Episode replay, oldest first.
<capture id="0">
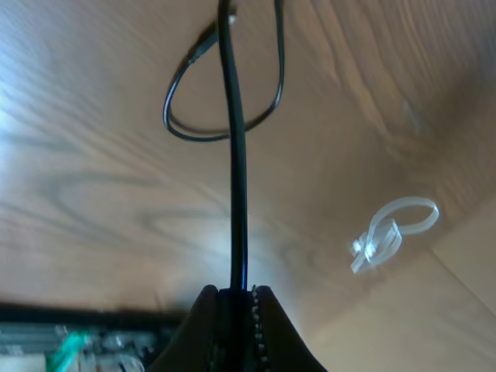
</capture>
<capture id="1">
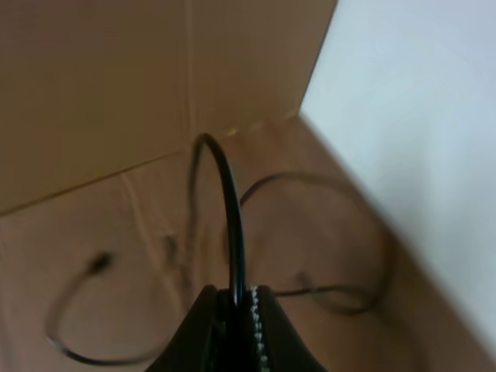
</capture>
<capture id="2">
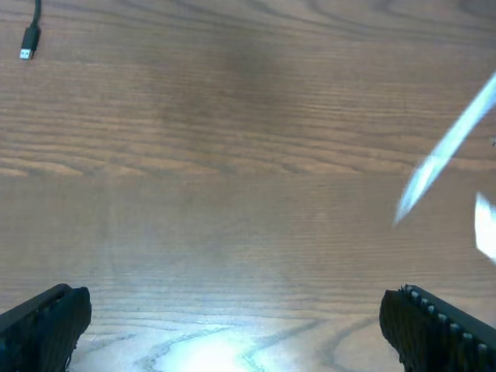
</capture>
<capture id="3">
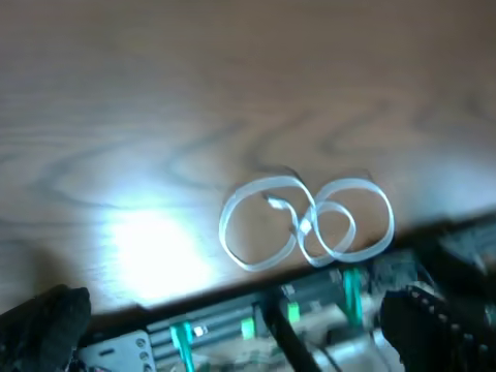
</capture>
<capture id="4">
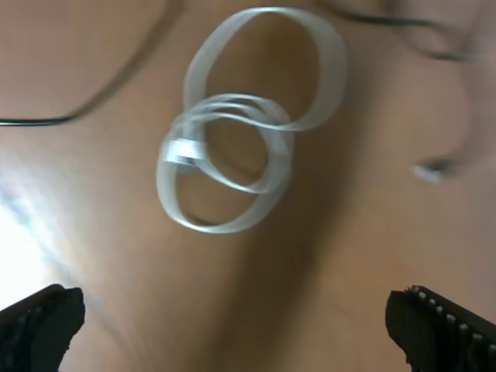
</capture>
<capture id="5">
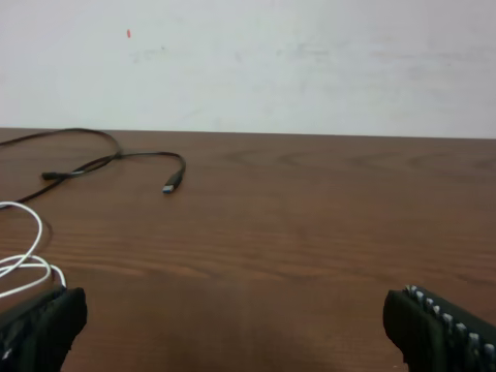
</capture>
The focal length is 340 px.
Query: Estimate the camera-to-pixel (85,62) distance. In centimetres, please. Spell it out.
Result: Fifty-five centimetres.
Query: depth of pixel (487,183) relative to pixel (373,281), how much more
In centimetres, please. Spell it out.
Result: Sixteen centimetres.
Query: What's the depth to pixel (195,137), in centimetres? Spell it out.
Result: Fifty-nine centimetres.
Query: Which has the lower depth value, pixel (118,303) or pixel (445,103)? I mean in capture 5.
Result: Pixel (118,303).
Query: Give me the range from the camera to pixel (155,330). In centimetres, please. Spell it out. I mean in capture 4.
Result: Twenty-seven centimetres.
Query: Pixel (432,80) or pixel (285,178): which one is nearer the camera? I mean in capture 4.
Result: Pixel (285,178).
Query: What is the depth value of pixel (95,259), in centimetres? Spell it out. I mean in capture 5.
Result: Thirty-three centimetres.
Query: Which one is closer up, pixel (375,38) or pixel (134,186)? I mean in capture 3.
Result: Pixel (134,186).
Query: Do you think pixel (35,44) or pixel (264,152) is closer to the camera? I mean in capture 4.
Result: Pixel (35,44).
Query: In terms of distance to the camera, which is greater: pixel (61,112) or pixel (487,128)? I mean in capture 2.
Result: Pixel (487,128).
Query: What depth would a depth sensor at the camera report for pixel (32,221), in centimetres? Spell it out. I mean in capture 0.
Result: Twenty-eight centimetres.
